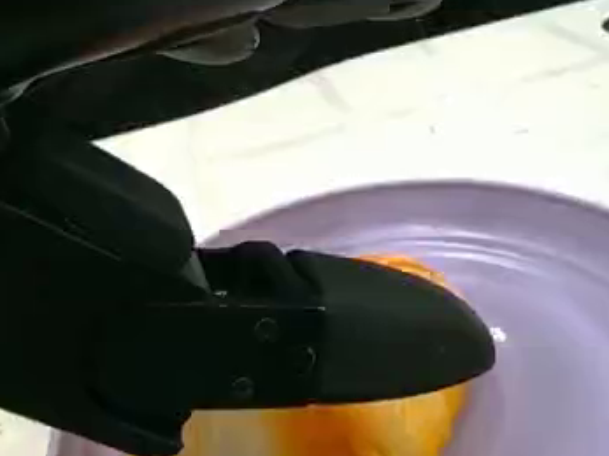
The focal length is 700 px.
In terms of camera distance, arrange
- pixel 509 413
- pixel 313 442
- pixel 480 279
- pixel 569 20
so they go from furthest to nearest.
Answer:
1. pixel 569 20
2. pixel 480 279
3. pixel 509 413
4. pixel 313 442

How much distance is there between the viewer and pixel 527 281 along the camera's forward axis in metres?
0.251

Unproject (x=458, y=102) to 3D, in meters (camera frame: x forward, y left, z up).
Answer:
(0.418, -0.094, 0.077)

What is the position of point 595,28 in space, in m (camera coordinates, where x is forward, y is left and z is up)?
(0.494, -0.214, 0.147)

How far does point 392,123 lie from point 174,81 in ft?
1.047

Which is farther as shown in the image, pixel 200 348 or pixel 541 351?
pixel 541 351

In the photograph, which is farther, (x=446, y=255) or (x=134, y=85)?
(x=134, y=85)

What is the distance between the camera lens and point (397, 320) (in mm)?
124

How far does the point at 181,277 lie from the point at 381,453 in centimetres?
8.9

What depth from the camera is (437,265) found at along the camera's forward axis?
267mm

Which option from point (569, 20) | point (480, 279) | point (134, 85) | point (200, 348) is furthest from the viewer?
point (134, 85)

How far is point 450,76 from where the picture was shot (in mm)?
458

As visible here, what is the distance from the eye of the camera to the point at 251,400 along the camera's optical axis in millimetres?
115

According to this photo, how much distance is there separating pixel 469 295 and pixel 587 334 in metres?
0.043

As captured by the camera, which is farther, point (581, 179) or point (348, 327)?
point (581, 179)

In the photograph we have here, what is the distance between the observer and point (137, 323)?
104mm

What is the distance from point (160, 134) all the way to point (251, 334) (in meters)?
0.358

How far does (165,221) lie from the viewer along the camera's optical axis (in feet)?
0.357

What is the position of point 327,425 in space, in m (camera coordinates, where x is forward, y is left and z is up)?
(0.167, -0.005, -0.047)

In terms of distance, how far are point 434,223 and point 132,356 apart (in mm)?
189

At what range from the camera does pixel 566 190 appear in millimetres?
315

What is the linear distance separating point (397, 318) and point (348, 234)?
0.523ft

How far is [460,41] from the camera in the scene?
1.687ft
